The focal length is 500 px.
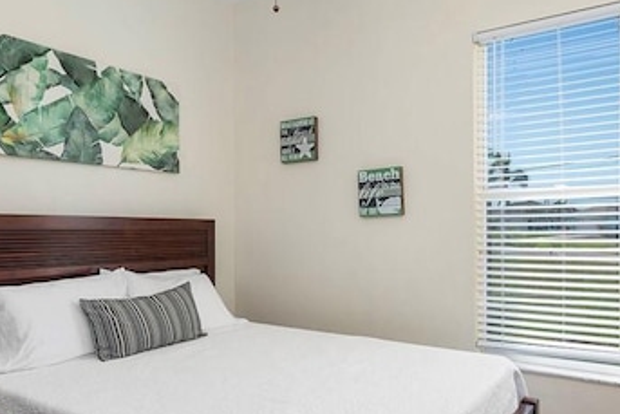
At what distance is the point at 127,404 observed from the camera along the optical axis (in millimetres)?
1782

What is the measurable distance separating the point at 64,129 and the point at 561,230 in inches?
110

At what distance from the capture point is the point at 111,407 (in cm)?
175

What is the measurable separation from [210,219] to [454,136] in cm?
183

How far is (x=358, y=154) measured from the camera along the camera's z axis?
3.29m

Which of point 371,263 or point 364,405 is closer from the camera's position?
point 364,405

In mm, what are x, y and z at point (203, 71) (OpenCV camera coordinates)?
(-763, -977, 3760)

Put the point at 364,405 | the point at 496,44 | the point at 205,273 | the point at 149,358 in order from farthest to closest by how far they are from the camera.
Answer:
1. the point at 205,273
2. the point at 496,44
3. the point at 149,358
4. the point at 364,405

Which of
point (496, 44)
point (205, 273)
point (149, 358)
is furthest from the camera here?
point (205, 273)

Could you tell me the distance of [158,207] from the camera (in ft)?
11.2

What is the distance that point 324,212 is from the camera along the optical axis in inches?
135

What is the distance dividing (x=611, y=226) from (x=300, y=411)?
74.1 inches

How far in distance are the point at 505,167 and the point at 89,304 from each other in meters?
2.33

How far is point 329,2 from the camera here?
3.48 m

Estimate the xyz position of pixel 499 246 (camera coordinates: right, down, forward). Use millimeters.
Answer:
(1100, 233, 2815)

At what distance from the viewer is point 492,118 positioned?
287cm

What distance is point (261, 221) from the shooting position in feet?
12.4

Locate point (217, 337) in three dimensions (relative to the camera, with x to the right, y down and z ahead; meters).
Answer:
(-0.51, 0.74, 2.81)

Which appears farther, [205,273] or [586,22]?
[205,273]

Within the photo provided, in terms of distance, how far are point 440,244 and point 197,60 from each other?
2.17 metres

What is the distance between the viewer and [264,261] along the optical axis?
375cm

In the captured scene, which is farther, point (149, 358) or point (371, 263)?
point (371, 263)

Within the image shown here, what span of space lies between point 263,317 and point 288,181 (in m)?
1.03
